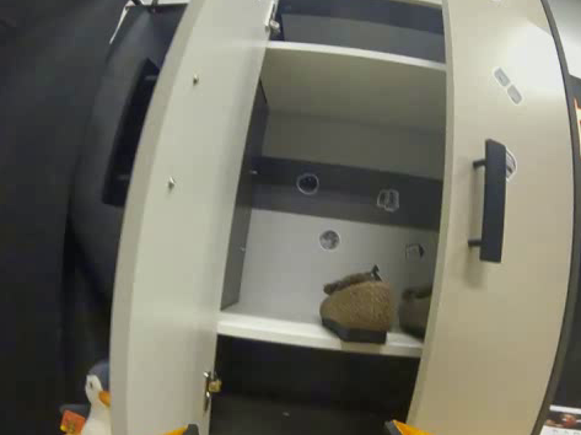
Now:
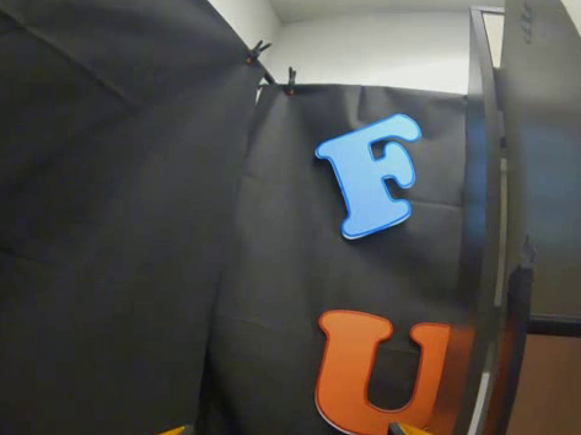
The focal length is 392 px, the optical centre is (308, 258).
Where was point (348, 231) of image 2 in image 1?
hidden
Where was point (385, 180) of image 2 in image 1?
hidden
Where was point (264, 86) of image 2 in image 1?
[130, 7]
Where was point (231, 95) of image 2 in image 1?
[99, 16]
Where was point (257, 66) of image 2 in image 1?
out of view
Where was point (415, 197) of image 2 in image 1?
hidden
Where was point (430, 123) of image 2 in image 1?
hidden
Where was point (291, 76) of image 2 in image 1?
out of view
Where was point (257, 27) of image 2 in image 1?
out of view
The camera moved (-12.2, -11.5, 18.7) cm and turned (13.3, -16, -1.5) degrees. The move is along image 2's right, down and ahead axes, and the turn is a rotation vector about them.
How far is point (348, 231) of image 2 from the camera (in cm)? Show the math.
Same point in image 1: hidden, so can't triangulate
Depth by eye ≈ 90.0 cm
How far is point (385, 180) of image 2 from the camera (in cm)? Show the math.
Same point in image 1: hidden, so can't triangulate
Depth by eye ≈ 91.8 cm
